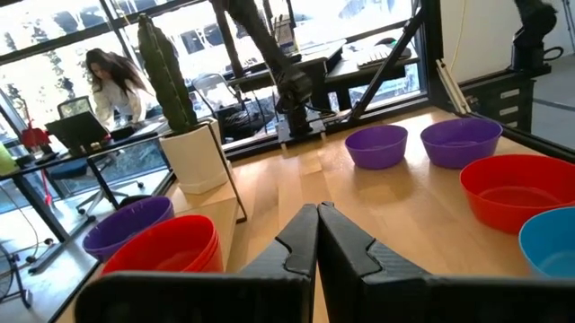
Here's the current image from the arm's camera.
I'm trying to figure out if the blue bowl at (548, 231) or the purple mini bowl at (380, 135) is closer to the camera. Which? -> blue bowl
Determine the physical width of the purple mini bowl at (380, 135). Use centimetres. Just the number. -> 10.3
